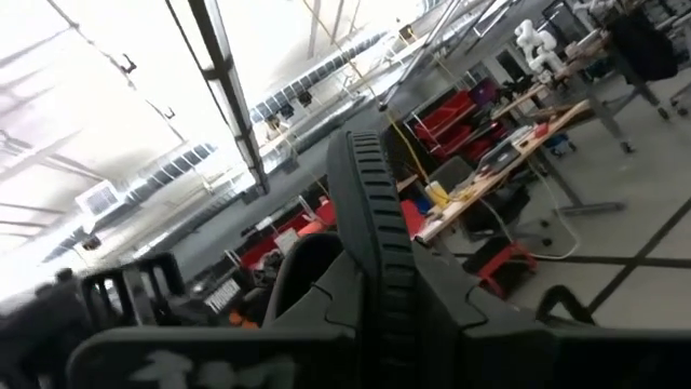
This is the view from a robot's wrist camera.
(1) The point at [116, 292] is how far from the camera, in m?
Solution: About 0.23 metres.
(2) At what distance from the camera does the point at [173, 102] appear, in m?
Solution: About 3.40 metres.
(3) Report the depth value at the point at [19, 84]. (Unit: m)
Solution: About 2.24 metres.
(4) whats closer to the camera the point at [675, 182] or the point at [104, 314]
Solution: The point at [104, 314].
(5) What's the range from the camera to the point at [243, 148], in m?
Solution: About 3.45 metres.
